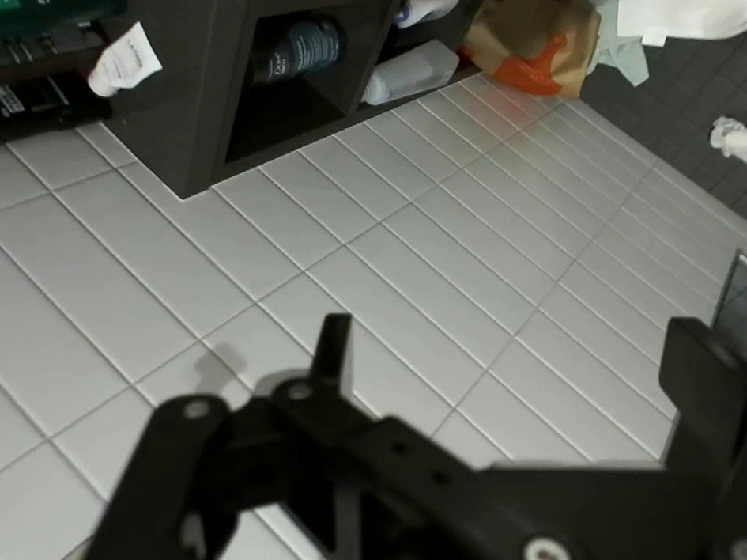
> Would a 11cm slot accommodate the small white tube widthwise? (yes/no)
yes
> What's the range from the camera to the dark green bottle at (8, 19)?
about 48.6cm
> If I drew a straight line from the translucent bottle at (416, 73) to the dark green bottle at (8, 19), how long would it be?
about 57.5cm
